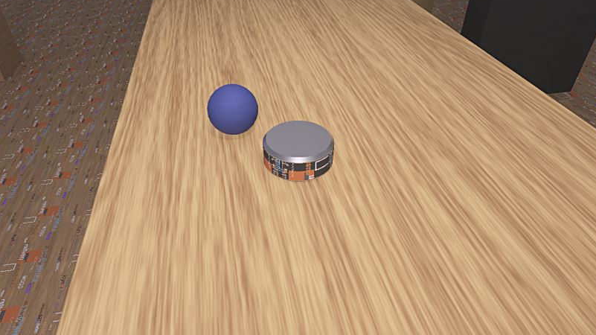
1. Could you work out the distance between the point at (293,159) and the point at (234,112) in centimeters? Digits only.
10.8
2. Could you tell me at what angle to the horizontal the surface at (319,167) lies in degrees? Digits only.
90
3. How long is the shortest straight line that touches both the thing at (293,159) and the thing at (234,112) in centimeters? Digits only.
3.4
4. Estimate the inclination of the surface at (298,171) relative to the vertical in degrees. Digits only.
0
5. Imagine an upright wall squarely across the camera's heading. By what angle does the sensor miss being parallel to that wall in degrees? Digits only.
39
